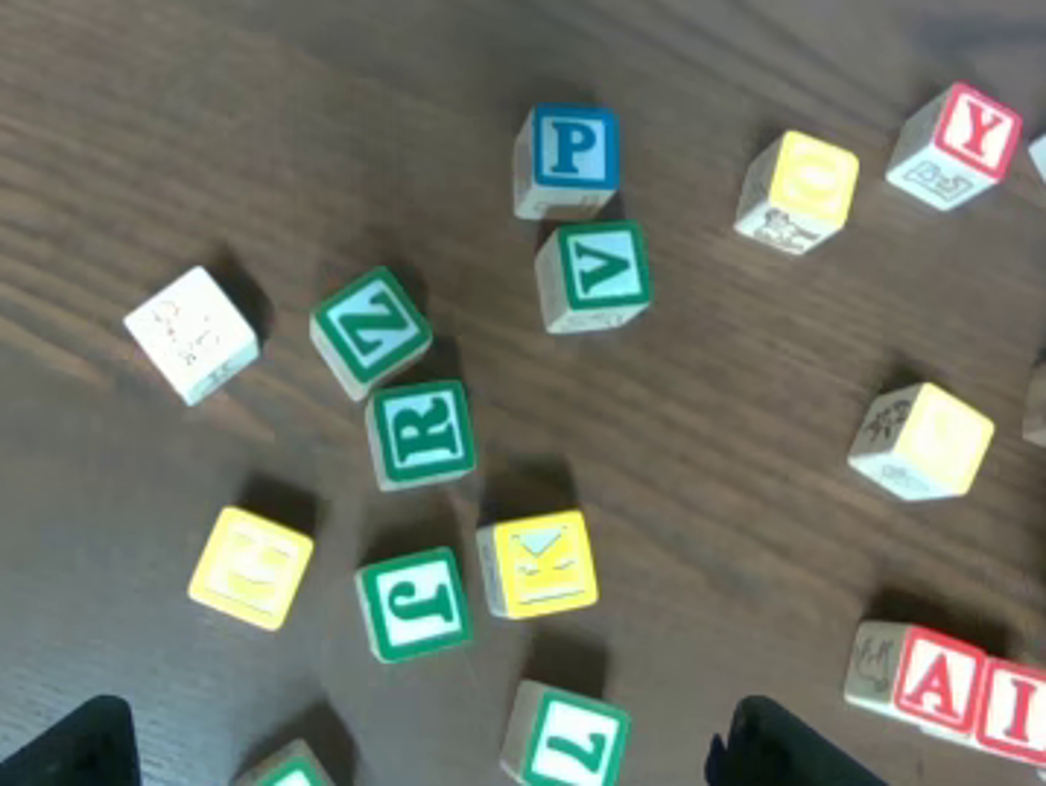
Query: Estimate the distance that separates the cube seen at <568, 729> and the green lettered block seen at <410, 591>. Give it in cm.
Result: roughly 6.5 cm
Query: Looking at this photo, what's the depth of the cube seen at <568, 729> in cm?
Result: It's 29.3 cm away.
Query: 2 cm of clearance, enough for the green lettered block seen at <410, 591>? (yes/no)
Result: No.
